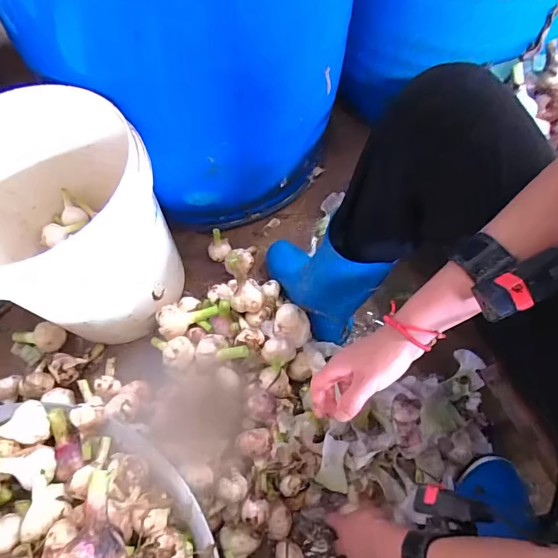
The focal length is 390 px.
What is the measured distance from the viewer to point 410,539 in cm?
37.2

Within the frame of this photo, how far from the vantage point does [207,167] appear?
0.663m

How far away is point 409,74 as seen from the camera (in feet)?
2.670

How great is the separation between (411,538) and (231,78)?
23.87 inches

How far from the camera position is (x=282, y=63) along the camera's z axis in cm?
60.4

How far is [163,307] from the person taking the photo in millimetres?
671

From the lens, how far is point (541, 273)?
12.51 inches

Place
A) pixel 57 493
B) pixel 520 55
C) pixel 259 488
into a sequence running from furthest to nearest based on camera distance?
pixel 520 55 > pixel 259 488 > pixel 57 493

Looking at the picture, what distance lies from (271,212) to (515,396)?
56.3cm

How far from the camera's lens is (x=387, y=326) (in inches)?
14.97

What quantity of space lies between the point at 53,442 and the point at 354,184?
50.8 centimetres

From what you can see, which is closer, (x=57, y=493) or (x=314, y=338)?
(x=57, y=493)

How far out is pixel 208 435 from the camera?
1.905ft

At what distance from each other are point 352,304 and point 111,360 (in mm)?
441

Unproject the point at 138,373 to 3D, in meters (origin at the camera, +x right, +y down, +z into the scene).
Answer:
(-0.276, 0.187, 0.729)

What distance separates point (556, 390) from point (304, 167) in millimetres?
627

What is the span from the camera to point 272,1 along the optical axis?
496 millimetres

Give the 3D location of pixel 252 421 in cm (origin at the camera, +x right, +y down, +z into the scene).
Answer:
(-4.2, 21.8, 57.3)

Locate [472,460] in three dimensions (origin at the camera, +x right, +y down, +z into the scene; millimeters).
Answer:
(279, 266, 562)

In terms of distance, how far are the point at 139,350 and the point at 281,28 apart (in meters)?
0.578

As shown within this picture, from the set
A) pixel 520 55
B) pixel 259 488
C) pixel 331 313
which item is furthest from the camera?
pixel 520 55

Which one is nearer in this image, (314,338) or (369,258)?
(369,258)

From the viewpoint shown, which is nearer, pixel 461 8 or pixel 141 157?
pixel 141 157
